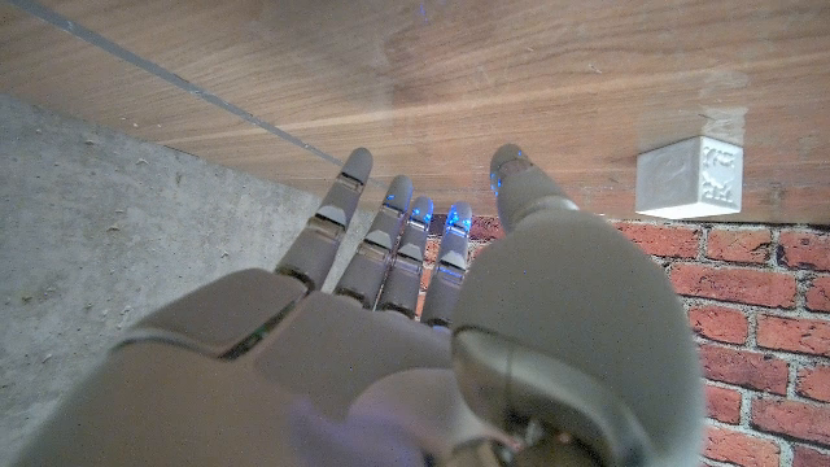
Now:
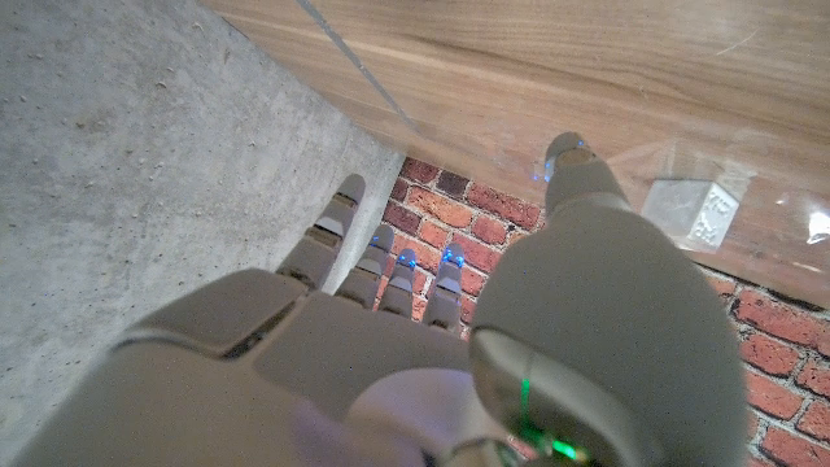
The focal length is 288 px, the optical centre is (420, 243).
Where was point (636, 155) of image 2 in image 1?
[610, 136]
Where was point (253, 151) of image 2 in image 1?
[227, 261]
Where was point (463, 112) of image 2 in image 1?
[420, 154]
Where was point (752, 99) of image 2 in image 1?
[720, 29]
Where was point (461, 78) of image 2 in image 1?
[402, 122]
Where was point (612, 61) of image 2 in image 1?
[547, 47]
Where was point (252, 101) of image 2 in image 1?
[215, 213]
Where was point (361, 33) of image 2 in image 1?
[289, 113]
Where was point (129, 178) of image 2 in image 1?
[92, 335]
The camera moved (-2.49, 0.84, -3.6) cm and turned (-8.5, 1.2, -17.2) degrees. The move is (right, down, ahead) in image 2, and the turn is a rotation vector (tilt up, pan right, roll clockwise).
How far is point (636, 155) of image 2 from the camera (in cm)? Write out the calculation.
Same point in image 1: (610, 136)
Lens distortion: small
Corrected for the turn = (610, 136) rotated by (8.5, -1.2, 17.2) degrees = (642, 152)
Parallax in x = 642 − 636 = 6 px, too small to triangulate
Depth ≈ 28.2 cm
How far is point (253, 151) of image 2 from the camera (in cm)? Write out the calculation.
Same point in image 1: (227, 261)
Lens distortion: small
Corrected for the turn = (227, 261) rotated by (8.5, -1.2, 17.2) degrees = (225, 158)
Parallax in x = 225 − 253 = -28 px
Pixels from centre = 225 − 420 = -195 px
Depth = (focal length × move right − pixels from centre × move ahead) / parallax = (288 × (-2.49) − (-195) × (-3.6)) / (-28) = (-717.12 − 702) / (-28) = -1419.12 / (-28) = 50.7 cm
